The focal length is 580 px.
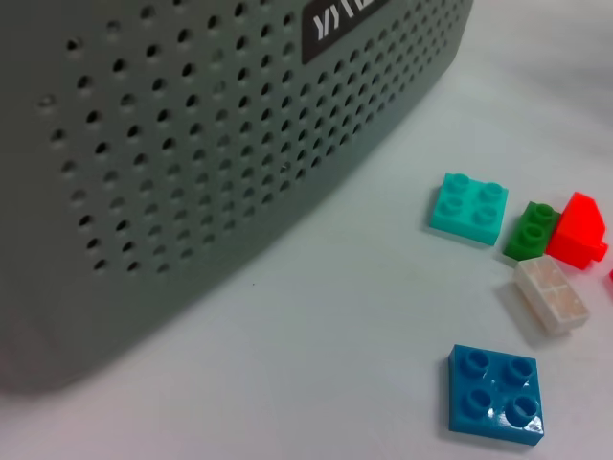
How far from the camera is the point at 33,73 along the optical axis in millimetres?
128

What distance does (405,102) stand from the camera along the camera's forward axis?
308 millimetres

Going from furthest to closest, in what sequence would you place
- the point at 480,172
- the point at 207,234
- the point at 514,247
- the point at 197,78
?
the point at 480,172 > the point at 514,247 > the point at 207,234 > the point at 197,78

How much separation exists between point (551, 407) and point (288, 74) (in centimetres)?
15.9

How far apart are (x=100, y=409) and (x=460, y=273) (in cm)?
16.1

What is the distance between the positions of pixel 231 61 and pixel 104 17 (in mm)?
46

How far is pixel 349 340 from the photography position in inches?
9.42

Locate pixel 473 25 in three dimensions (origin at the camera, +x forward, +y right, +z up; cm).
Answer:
(41.0, 12.1, 14.6)

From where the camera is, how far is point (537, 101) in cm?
35.5

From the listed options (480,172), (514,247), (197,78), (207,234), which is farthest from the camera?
(480,172)

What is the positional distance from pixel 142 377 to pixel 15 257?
0.287 ft

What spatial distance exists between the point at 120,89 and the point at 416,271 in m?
0.161

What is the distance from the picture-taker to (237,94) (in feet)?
0.600

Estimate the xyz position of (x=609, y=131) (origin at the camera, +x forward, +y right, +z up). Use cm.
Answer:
(34.0, 17.8, 5.9)

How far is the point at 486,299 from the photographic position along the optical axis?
257 millimetres

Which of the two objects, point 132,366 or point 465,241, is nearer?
point 132,366

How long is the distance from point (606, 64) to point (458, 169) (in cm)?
15.9

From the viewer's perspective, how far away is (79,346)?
194mm

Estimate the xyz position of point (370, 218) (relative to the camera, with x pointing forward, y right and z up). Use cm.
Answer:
(28.4, 3.4, 0.7)

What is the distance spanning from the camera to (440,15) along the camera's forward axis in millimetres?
287

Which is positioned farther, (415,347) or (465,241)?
(465,241)

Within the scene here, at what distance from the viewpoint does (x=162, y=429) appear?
21.1 centimetres
